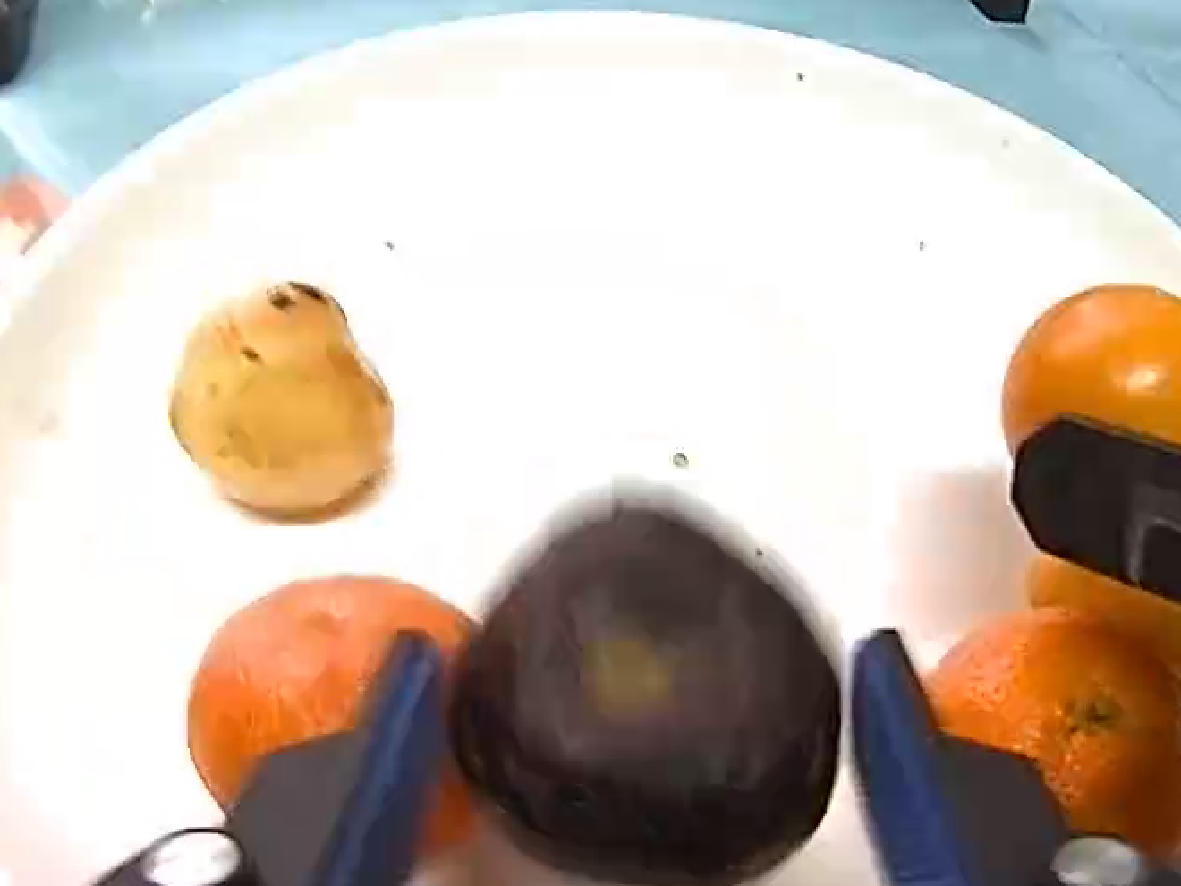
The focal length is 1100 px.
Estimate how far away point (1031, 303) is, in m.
0.242
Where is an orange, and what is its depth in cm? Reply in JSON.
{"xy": [301, 670], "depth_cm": 13.0}
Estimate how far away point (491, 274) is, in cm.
23.5
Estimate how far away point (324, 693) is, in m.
0.128
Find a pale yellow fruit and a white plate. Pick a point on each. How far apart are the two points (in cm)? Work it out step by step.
Pale yellow fruit: pixel (281, 403), depth ≈ 16.9 cm
White plate: pixel (68, 491), depth ≈ 17.4 cm
Gap in the image plane ≈ 4.6 cm
Depth gap = 17.4 - 16.9 = 0.5 cm
Distance = √(gap in the image plane² + depth gap²) = √(4.6² + 0.5²) = 4.6 cm
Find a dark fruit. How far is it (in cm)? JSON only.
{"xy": [650, 690], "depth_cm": 10.3}
